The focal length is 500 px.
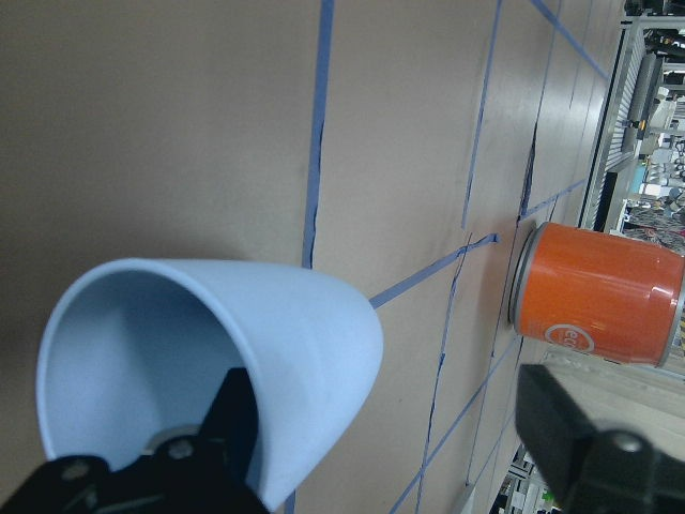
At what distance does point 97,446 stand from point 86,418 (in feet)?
0.037

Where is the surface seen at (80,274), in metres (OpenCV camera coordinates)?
(-0.085, 0.006, 0.158)

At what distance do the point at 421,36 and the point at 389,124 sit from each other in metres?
0.058

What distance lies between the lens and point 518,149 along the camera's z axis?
55.5 cm

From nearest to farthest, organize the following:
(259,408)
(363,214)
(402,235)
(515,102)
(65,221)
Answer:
(259,408), (65,221), (363,214), (402,235), (515,102)

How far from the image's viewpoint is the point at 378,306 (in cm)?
35.4

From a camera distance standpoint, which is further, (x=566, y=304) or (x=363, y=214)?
(x=566, y=304)

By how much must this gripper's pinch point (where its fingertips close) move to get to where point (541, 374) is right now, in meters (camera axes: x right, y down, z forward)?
(0.039, -0.007, -0.026)

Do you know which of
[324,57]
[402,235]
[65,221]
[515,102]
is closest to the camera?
[65,221]

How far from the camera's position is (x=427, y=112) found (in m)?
0.337

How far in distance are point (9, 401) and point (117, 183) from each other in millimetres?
73

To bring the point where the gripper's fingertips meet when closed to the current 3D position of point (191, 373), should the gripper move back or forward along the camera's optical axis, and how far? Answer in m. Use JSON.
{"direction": "forward", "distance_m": 0.033}

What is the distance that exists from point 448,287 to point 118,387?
0.353m

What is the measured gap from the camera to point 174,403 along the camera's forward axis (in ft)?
0.616

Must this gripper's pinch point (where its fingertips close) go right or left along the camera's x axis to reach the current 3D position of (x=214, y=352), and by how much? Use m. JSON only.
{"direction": "left", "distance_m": 0.066}

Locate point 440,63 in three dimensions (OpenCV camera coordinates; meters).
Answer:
(0.059, -0.127, 0.333)

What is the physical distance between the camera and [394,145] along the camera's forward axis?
310 mm

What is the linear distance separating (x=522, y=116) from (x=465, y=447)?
479mm

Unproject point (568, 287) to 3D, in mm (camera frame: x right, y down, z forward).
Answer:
(301, 45, 692)

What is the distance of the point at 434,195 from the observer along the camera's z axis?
15.16 inches

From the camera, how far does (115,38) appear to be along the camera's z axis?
0.147m

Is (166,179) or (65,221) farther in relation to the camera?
(166,179)

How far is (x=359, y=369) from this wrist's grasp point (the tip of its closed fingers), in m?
0.017

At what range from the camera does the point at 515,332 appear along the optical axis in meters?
0.843

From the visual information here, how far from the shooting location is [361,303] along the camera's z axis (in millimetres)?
193

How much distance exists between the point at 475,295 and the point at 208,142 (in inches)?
17.10

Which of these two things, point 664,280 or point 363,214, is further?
point 664,280
